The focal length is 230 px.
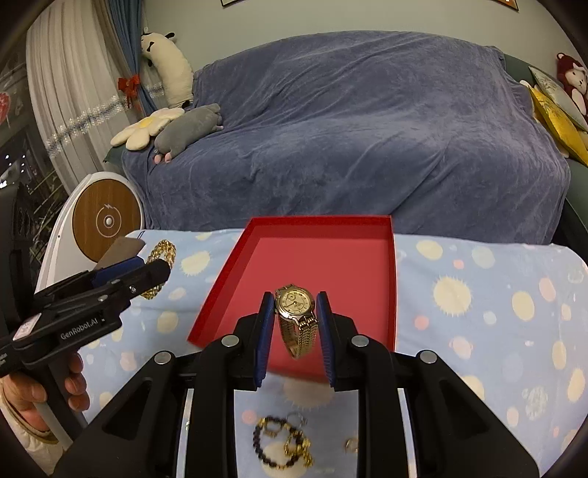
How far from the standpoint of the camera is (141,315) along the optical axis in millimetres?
336

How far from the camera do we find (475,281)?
255 mm

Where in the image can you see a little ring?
(351, 445)

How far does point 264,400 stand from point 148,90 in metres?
2.101

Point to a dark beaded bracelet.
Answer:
(264,445)

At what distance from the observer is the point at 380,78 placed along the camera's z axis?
0.808 metres

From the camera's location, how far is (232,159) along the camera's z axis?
847 millimetres

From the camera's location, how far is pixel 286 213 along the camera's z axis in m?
0.874

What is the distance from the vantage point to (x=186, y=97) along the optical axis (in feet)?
4.367

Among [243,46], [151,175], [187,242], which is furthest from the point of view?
[243,46]

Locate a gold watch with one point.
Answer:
(296, 312)

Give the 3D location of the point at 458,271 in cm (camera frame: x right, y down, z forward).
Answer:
(25.2, 5.0, 27.8)

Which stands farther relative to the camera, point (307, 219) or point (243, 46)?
point (243, 46)

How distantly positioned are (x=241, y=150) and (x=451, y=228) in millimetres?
850

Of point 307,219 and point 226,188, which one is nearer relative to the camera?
point 307,219

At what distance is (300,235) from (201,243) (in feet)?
0.692

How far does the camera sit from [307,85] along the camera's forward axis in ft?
3.025

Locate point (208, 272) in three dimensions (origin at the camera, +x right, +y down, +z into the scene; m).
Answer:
(-0.153, 0.061, 0.386)

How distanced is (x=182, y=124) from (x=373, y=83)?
0.988 meters

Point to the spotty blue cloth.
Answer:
(478,294)

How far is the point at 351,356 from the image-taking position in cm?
7.0
